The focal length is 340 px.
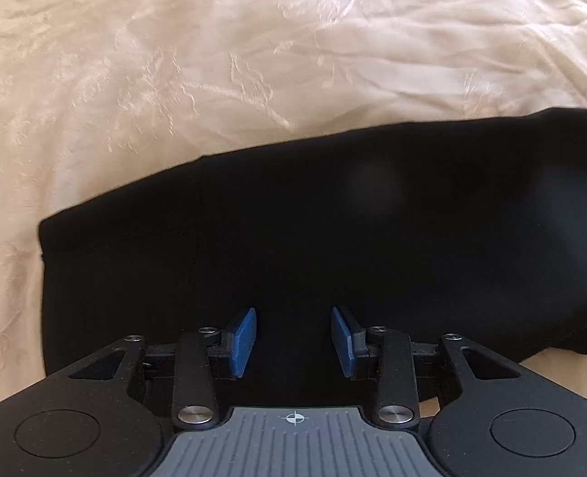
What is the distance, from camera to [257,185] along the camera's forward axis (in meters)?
0.158

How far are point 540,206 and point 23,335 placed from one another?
31.8 cm

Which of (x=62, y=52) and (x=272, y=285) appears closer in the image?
(x=272, y=285)

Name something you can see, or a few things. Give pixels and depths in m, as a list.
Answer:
- pants (343,243): 0.150 m

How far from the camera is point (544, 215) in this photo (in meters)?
0.140

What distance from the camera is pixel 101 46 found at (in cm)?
21.7

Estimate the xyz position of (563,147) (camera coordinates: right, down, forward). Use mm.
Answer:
(155, -52, 142)

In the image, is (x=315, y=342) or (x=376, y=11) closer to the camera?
(x=315, y=342)

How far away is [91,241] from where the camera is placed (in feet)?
0.534

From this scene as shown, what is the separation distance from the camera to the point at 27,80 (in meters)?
0.220

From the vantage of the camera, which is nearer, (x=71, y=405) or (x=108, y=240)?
(x=71, y=405)

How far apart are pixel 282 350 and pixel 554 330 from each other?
13.7 centimetres

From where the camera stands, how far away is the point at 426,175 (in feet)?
0.494

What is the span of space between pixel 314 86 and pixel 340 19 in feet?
0.217

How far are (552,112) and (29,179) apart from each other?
34.9cm

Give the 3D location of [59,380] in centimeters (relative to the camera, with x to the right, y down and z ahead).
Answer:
(-5.8, 3.5, 6.3)

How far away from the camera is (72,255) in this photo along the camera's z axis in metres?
0.166

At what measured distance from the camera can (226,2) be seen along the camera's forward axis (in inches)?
8.28
